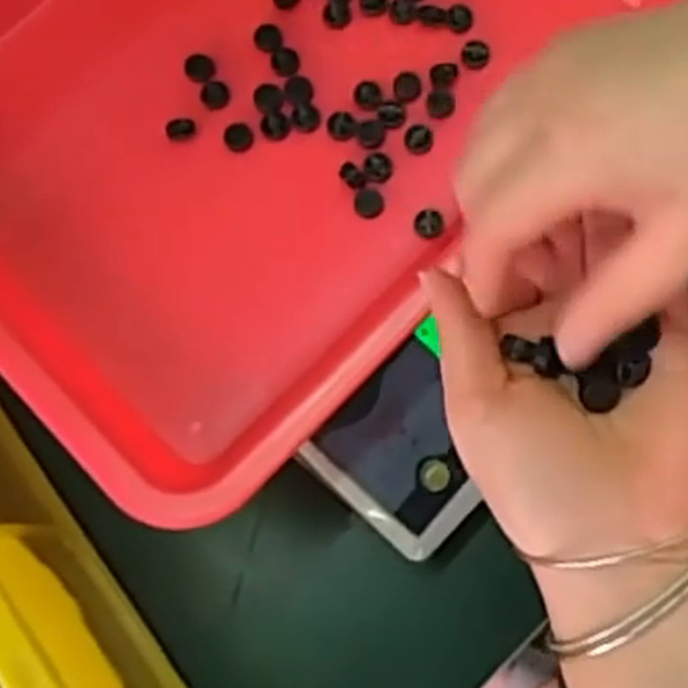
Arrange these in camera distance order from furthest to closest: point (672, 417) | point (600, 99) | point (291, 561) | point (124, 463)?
point (291, 561), point (124, 463), point (672, 417), point (600, 99)

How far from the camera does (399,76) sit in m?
0.459

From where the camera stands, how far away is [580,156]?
0.271 metres

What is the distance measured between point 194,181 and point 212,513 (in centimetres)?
14.7

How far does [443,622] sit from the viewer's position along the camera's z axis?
0.557 metres

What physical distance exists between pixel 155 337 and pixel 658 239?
241mm

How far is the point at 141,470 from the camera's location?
1.382 feet

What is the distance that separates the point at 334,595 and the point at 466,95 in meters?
0.269

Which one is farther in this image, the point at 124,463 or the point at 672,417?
the point at 124,463

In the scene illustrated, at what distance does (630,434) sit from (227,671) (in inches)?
11.93

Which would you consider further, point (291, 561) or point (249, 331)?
point (291, 561)

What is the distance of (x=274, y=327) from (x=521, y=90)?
7.58 inches

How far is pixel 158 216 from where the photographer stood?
466 mm

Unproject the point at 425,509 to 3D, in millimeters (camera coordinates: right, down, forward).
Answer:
(40, 78, 510)

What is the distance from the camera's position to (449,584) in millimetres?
558

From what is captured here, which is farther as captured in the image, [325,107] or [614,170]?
[325,107]

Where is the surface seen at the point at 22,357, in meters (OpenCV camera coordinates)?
(-0.131, 0.004, 0.438)

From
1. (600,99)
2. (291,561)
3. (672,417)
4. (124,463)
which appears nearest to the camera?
(600,99)

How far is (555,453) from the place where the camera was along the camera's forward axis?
1.047 feet

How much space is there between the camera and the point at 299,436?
0.416 metres

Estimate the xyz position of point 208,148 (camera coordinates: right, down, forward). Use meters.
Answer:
(-0.061, -0.089, 0.465)

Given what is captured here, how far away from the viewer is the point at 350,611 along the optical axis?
56.0cm

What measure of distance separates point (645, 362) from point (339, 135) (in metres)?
0.187
